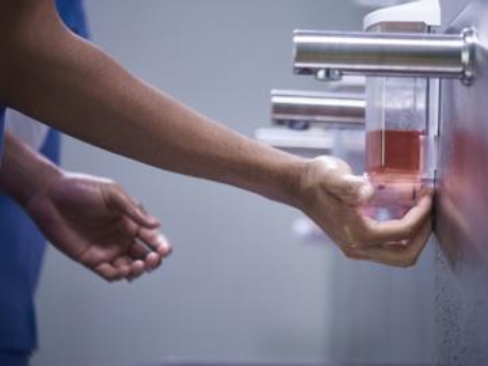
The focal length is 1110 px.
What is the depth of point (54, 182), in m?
1.78
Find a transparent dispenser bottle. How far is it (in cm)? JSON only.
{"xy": [397, 143], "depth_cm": 120.5}
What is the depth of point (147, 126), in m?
1.21
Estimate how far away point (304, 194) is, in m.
1.21
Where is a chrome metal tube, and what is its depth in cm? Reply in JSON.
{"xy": [385, 54], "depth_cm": 105.0}
